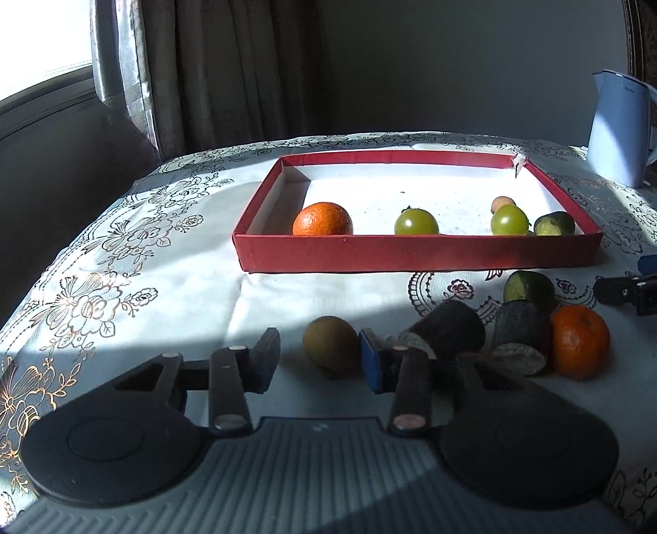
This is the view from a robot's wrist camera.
Operator: I want to know how far the brown fruit at <328, 346> is from the red tray at <410, 256>. (Unit: m)
Robot: 0.100
Operator: How distant is the point at <329, 219> from the point at <303, 73>, in m?
Robot: 1.081
Operator: Estimate depth: the point at <70, 210>. (Unit: m)
Robot: 0.543
Operator: Work out how far the red tray at <410, 256> is from the camera's viewpoint. (Unit: m)
Robot: 0.207
Operator: Compute the depth of the brown fruit at <328, 346> in camera coordinates. (Unit: m)
Robot: 0.138
Operator: More than 0.03 m between the camera and the point at <279, 495>?
Robot: Yep.
Operator: Find the depth of the point at <342, 415>. (Unit: m)
Robot: 0.134
